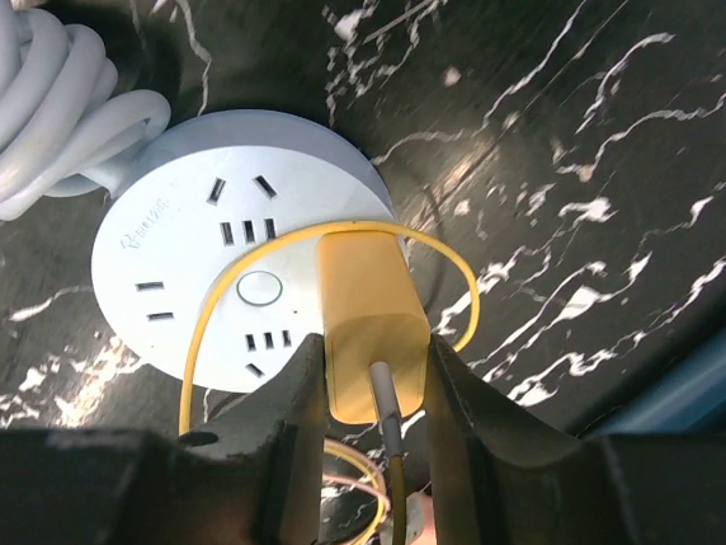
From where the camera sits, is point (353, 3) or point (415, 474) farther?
point (415, 474)

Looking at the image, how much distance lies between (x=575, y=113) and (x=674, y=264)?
9.5 cm

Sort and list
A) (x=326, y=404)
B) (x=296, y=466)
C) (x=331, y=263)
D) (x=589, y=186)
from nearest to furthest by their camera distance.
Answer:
(x=296, y=466) → (x=326, y=404) → (x=331, y=263) → (x=589, y=186)

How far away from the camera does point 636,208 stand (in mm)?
198

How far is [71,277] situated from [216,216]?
81mm

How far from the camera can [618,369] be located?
0.254 metres

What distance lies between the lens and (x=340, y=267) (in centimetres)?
13.9

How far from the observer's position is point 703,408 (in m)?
0.271

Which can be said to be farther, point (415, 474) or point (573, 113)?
point (415, 474)

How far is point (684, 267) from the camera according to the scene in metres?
0.219

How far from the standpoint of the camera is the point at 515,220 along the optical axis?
195mm

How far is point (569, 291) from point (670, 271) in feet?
0.158

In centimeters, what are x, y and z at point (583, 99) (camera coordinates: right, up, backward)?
(7.7, 6.0, -17.0)

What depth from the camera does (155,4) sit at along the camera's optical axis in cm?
14.2

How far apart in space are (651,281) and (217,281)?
189 mm

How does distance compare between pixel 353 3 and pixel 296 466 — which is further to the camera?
pixel 353 3

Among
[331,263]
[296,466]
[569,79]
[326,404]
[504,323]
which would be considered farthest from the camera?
[504,323]

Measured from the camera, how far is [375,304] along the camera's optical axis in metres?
0.124

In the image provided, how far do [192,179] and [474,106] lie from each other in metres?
0.095

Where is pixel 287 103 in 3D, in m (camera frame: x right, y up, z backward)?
(-0.024, 0.054, -0.161)

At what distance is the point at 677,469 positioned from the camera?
3.1cm

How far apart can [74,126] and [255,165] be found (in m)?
0.044

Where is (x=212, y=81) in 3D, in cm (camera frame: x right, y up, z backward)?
(-4.6, 5.9, -15.5)
